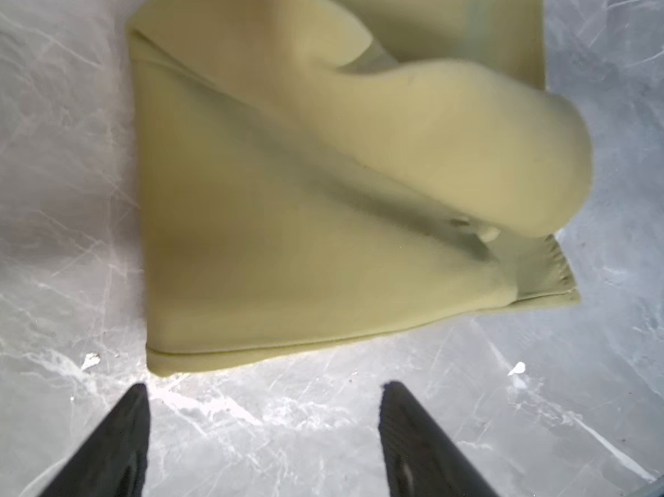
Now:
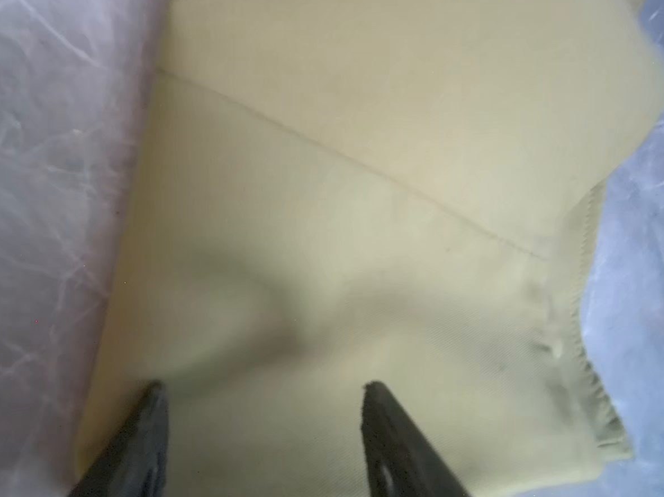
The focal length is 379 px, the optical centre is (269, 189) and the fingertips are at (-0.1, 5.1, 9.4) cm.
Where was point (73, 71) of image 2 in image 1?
[91, 75]
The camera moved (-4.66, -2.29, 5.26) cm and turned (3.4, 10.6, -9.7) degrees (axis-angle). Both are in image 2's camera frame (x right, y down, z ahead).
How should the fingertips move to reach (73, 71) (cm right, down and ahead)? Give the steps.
Match in image 1: (91, 75)
Lens distortion: small
Without the rotation = (91, 75) rotated by (-3.4, -10.6, 9.7) degrees = (24, 51)
Parallax in x = 24 - 73 = -49 px
Pixels from centre = 24 - 269 = -245 px
Depth = (focal length · move right - pixels from centre · move ahead) / parallax = (379 · (-4.66) - (-245) · 5.26) / (-49) = (-1766.14 - (-1288.7)) / (-49) = -477.44 / (-49) = 9.7 cm
Right of the camera ≈ -4.9 cm
Down from the camera ≈ -2.8 cm
Offset = (right, down, depth) - fingertips = (-4.9, -2.8, 9.7) - (-0.1, 5.1, 9.4) = (-4.8, -7.9, 0.3) cm
Would closing now pinch that exact spot? no
